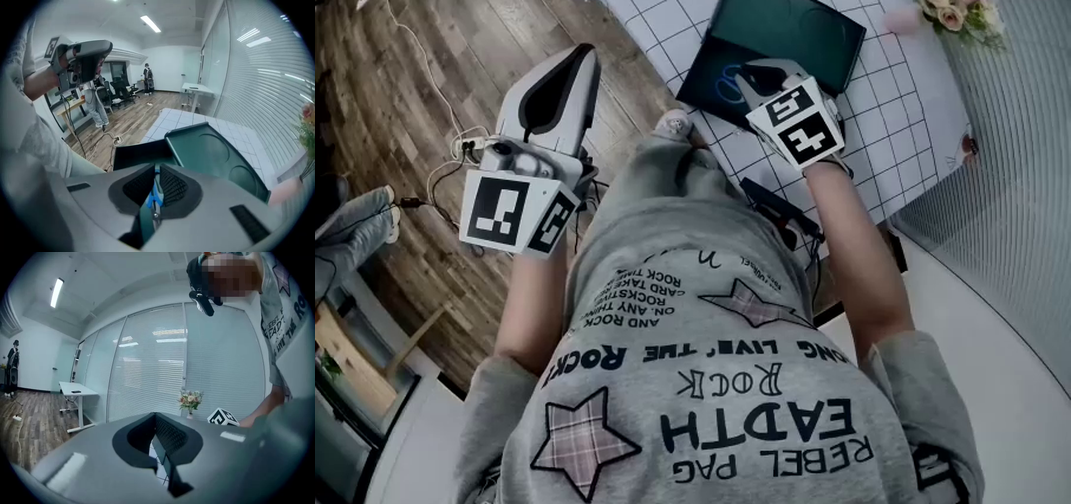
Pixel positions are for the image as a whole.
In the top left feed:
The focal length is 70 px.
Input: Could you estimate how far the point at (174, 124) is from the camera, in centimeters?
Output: Around 33.3 centimeters.
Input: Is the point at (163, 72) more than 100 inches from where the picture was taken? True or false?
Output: True.
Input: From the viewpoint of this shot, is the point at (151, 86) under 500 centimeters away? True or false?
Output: True.
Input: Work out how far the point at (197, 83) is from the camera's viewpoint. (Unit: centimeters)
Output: About 332.6 centimeters.
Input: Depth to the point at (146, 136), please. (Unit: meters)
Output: 0.280 meters, roughly.
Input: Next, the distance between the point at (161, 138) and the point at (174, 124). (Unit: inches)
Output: About 3.9 inches.
